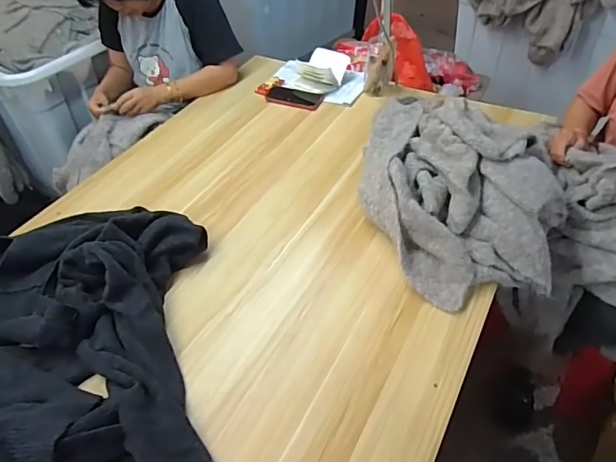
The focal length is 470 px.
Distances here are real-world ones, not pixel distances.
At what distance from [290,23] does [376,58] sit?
127.1 cm

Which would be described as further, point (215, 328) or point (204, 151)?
point (204, 151)

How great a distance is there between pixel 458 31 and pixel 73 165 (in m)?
1.746

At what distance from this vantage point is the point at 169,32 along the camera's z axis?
1.406 metres

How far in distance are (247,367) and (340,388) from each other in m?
0.162

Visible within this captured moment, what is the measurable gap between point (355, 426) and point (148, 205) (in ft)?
2.204

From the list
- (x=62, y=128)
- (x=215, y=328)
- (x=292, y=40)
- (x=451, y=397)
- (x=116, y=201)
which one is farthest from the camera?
(x=292, y=40)

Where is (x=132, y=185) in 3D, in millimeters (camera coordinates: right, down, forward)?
(-437, -112, 1158)

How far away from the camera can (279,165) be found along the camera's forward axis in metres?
1.194

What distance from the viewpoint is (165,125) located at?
136.6 centimetres

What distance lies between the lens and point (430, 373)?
2.516 feet

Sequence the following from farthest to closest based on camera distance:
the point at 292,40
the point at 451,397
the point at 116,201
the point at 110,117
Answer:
the point at 292,40
the point at 110,117
the point at 116,201
the point at 451,397

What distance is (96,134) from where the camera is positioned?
52.88 inches

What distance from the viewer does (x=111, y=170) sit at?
1212 mm

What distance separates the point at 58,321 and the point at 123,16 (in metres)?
1.000

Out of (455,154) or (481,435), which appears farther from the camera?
(481,435)

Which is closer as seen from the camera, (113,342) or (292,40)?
(113,342)

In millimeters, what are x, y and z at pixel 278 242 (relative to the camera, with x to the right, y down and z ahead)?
(-63, 25, 995)

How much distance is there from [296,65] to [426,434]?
1149 mm

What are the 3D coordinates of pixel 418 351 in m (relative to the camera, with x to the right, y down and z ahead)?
(0.189, 0.205, 0.797)

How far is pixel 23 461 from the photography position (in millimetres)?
591

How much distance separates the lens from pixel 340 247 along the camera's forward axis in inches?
38.28

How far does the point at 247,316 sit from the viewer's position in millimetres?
867
